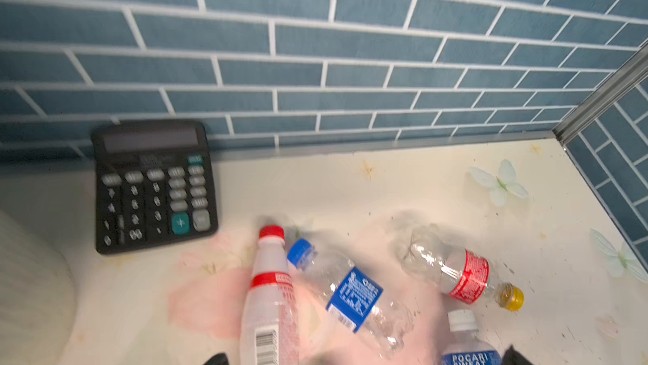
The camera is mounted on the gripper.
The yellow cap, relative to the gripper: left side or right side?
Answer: right
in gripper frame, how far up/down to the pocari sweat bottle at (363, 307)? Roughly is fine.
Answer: 13cm down
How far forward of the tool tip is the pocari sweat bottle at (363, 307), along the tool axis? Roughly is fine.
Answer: 15cm
